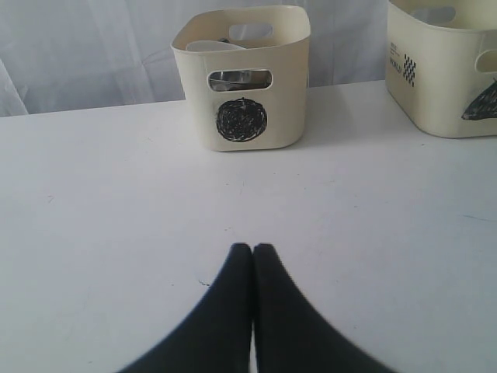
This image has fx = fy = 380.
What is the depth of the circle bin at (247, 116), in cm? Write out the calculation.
True size: about 15.7 cm
Edge pixels: (182, 84), (307, 74)
Size in pixels = sqrt((307 - 182)^2 + (84 - 74)^2) = 125 px
Distance from the camera = focal length * true size / size in pixels = 380 * 15.7 / 125 = 47.7 cm
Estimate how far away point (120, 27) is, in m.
0.717
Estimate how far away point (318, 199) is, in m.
0.424
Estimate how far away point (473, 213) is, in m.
0.383
